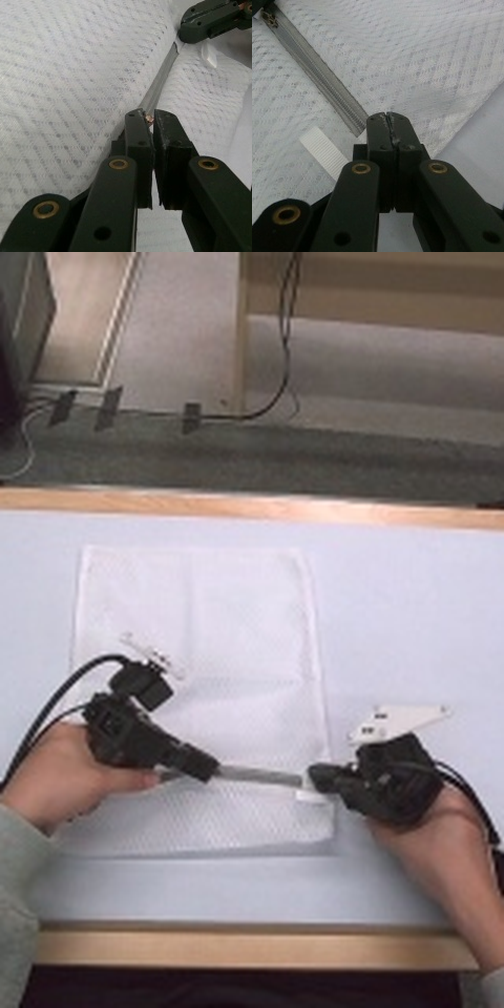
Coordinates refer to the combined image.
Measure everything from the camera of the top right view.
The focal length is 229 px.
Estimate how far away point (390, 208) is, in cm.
7.8
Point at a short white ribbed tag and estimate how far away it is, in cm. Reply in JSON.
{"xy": [321, 152], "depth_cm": 9.8}
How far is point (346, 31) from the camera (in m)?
0.148
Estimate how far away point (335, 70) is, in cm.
13.0
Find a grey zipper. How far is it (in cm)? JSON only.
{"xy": [317, 73], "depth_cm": 13.1}
